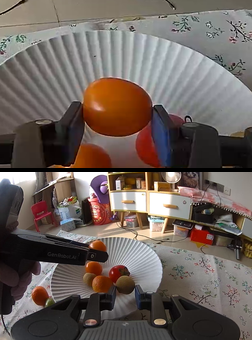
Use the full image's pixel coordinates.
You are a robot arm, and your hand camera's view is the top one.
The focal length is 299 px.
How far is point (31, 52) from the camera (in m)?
0.205
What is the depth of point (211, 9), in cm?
103.8
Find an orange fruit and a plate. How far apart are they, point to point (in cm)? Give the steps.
Orange fruit: at (116, 107), depth ~ 13.6 cm
Plate: at (126, 56), depth ~ 23.2 cm
Difference in the image plane ~ 2.0 cm
Depth difference = 23.2 - 13.6 = 9.6 cm
Straight-line distance = sqrt(difference in the image plane**2 + depth difference**2) = sqrt(2.0**2 + 9.6**2) = 9.8 cm
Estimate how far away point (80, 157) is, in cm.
15.9
